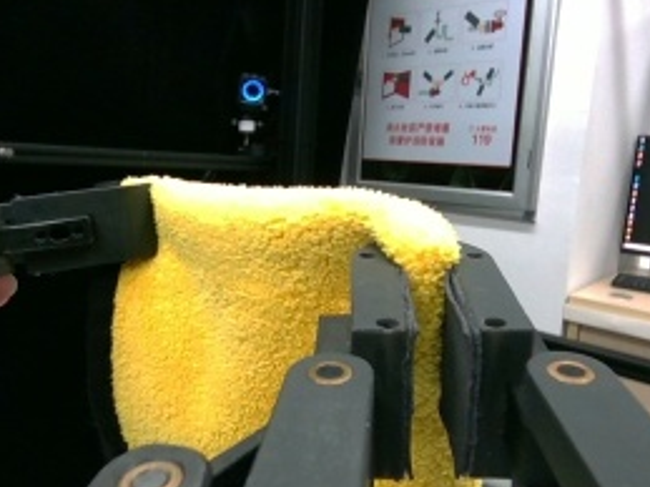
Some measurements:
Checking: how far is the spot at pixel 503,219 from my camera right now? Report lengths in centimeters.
about 141 centimeters
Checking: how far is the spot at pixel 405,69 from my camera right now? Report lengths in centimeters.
about 159 centimeters
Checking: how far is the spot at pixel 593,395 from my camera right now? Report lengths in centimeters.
about 6 centimeters
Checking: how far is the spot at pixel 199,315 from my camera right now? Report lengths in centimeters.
about 17 centimeters
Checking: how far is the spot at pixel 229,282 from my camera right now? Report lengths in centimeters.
about 15 centimeters
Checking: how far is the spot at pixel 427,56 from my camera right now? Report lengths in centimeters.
about 154 centimeters
